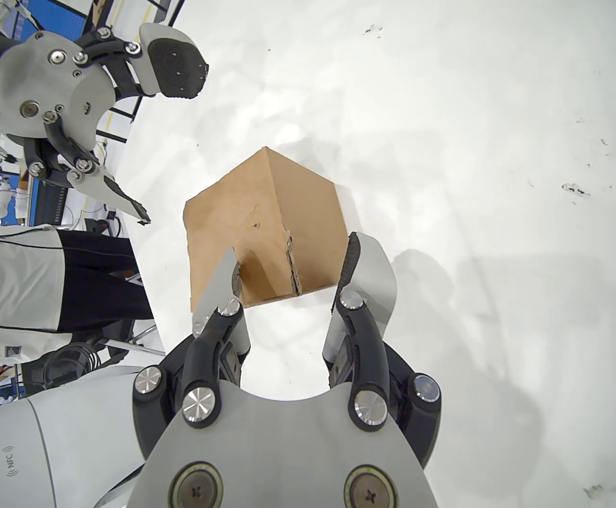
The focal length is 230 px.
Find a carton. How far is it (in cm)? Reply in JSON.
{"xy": [260, 225], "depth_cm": 12.0}
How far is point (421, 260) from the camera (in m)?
0.147
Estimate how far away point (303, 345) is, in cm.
20.3
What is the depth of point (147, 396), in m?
0.064
